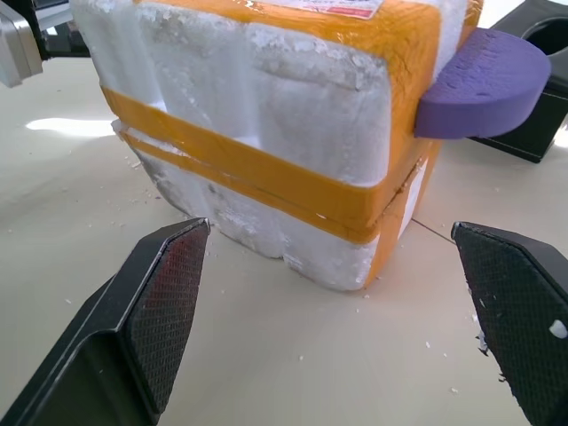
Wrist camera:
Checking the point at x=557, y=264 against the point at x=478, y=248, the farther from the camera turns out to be the point at x=478, y=248.
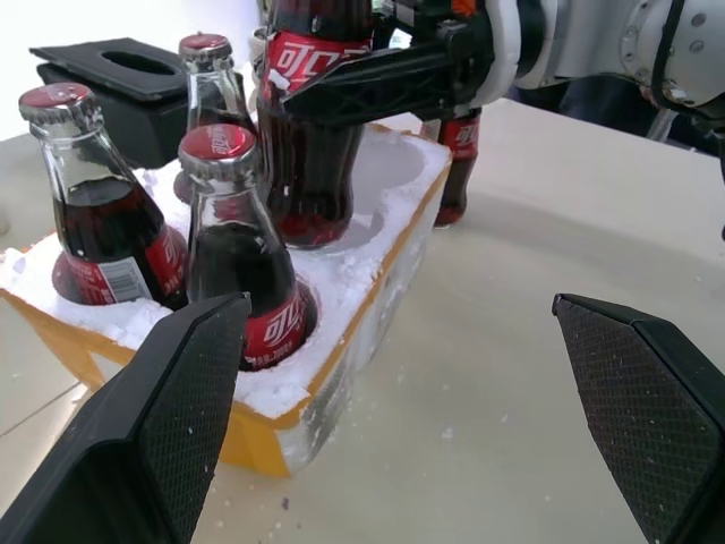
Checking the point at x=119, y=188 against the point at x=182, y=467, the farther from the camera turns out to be the point at x=119, y=188.
